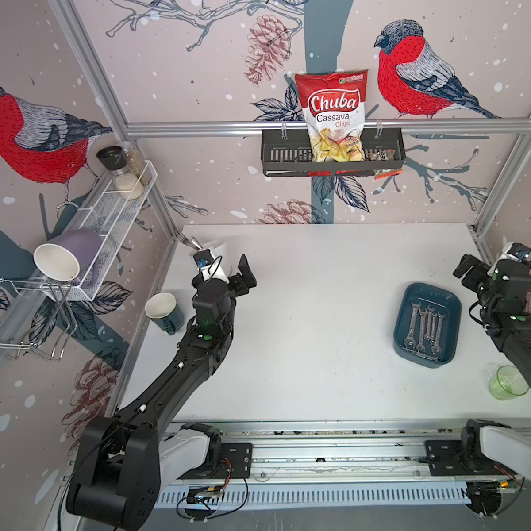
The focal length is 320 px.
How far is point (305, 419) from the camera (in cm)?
82.6
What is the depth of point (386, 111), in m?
0.953
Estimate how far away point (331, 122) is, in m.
0.841
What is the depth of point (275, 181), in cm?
114.3
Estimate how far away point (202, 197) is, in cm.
118.1
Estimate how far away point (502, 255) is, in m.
0.729
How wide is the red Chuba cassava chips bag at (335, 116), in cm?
16.0
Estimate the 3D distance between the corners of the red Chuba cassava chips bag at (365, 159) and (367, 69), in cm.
21.9
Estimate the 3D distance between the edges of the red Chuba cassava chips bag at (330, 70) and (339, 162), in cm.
22.2
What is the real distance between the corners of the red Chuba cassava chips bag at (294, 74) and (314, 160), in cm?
21.4
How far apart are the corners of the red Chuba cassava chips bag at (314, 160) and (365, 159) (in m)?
0.141
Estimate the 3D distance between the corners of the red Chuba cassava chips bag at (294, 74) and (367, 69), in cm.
18.3
